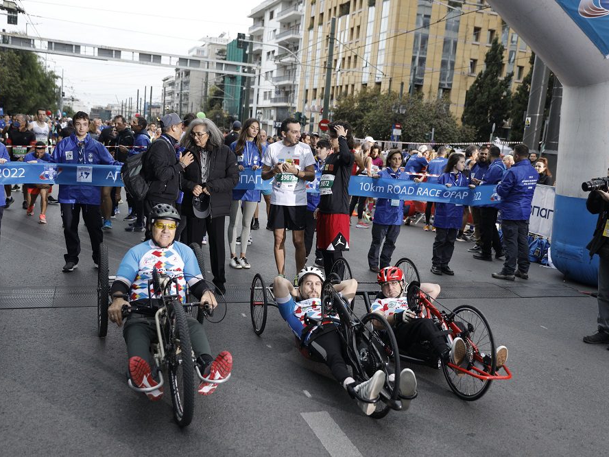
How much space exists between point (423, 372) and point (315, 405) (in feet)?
4.21

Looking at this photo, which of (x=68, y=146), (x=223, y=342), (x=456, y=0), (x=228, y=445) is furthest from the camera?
(x=456, y=0)

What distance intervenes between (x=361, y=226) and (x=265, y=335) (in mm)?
8476

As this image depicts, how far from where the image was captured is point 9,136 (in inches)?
567

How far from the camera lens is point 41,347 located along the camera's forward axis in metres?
5.21

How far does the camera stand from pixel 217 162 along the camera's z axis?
22.8 feet

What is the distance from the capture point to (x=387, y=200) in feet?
30.2

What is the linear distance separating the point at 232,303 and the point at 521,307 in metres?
3.73

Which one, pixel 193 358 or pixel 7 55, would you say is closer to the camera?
pixel 193 358

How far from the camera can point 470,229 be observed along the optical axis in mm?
14313

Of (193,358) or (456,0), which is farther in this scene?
(456,0)

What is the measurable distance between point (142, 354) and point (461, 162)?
733 centimetres

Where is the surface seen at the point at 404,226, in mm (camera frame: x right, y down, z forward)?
(2526, -61, 15079)

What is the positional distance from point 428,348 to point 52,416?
279cm

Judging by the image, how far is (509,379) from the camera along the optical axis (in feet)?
17.2

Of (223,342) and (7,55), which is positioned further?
(7,55)

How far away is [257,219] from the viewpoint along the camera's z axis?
12.7 metres

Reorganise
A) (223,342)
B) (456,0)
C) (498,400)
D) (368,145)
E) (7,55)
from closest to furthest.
(498,400) → (223,342) → (368,145) → (456,0) → (7,55)

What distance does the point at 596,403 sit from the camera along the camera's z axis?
4.83 meters

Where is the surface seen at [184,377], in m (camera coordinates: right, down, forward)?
(-0.74, 0.92, 3.72)

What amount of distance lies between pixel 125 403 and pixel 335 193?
4010 millimetres

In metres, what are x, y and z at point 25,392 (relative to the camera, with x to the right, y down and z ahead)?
(-1.98, 1.17, 4.30)

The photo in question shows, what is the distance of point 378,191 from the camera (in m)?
9.59
